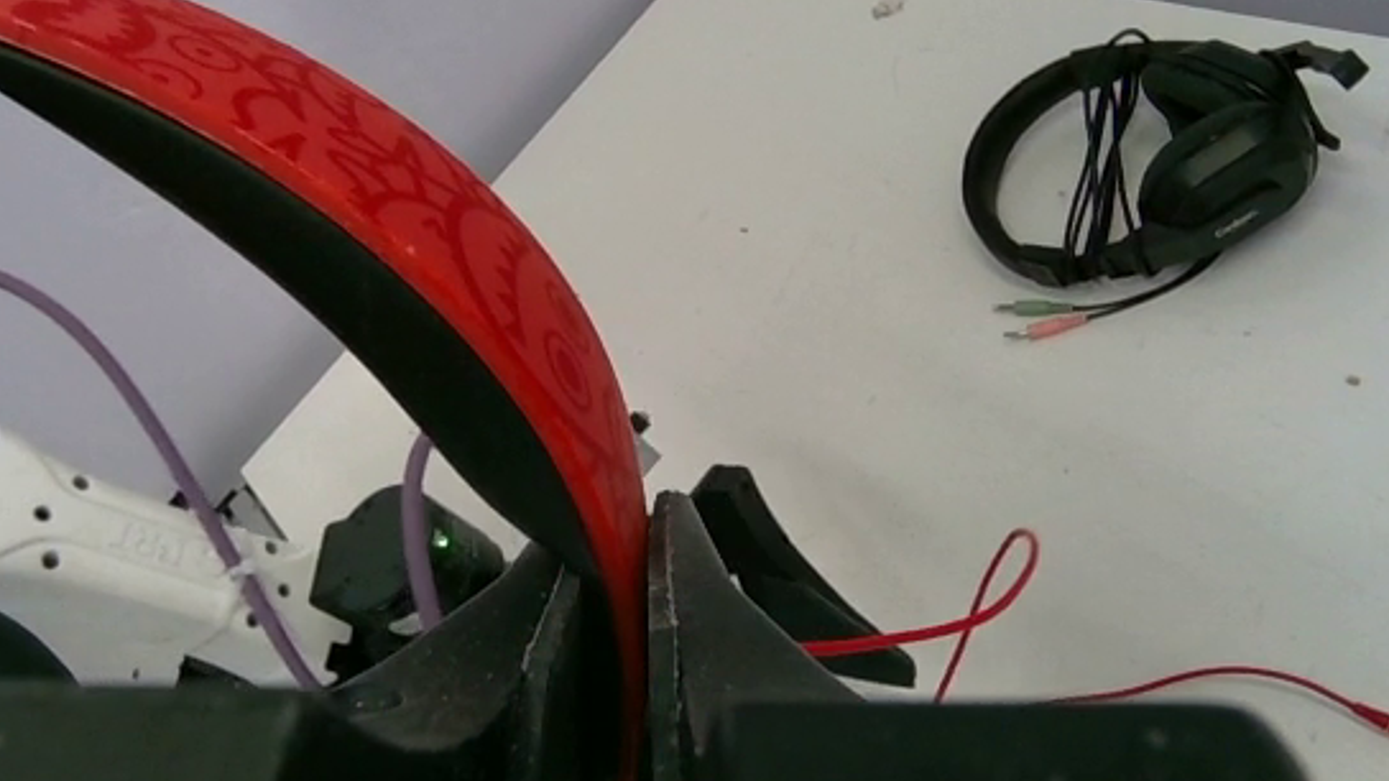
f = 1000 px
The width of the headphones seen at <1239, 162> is 0.198 m.
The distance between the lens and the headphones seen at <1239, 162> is 0.513 m.
